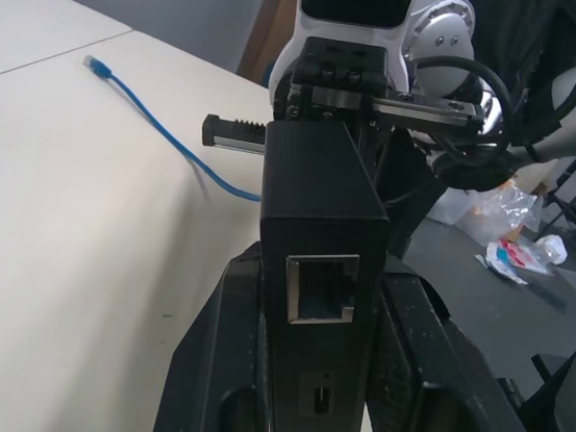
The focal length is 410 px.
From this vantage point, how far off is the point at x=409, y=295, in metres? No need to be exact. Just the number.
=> 0.07
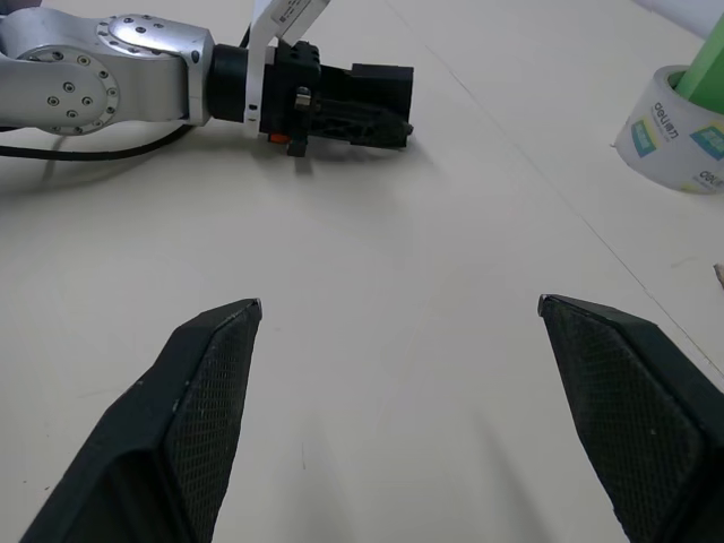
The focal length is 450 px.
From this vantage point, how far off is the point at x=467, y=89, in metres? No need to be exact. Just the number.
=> 0.42
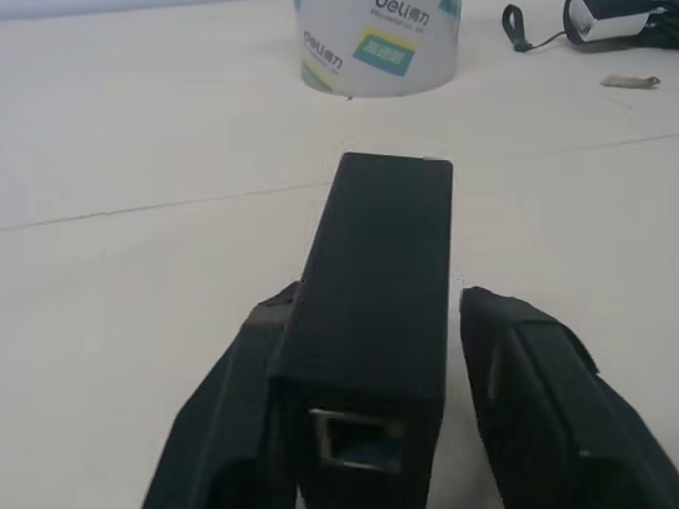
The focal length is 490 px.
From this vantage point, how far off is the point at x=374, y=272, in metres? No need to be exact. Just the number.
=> 0.07
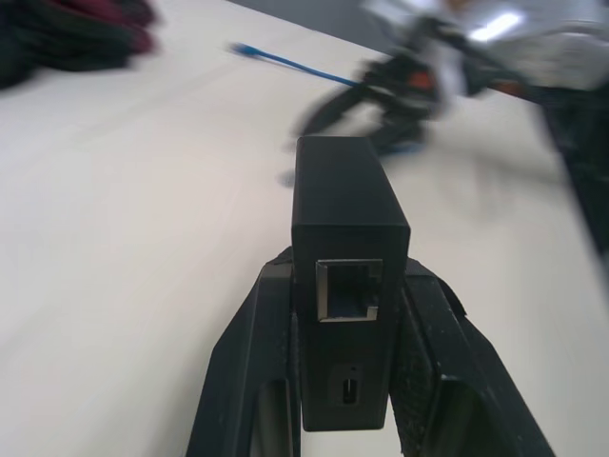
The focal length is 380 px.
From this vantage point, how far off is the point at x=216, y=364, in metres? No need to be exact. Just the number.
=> 0.06
